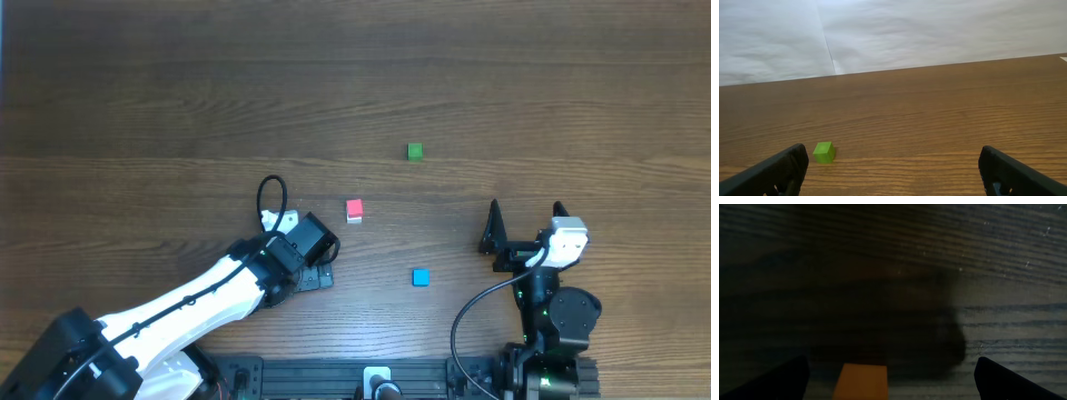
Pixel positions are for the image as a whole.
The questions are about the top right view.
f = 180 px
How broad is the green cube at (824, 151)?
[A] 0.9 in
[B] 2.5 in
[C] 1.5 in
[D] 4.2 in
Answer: C
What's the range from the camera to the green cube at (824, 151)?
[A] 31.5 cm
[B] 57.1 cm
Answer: A
